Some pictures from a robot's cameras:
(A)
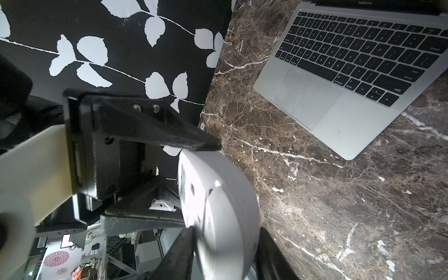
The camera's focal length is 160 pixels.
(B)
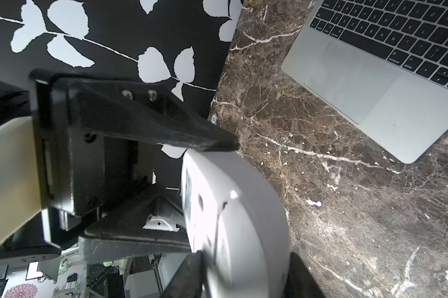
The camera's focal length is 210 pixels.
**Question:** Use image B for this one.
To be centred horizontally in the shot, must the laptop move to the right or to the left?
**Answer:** Left

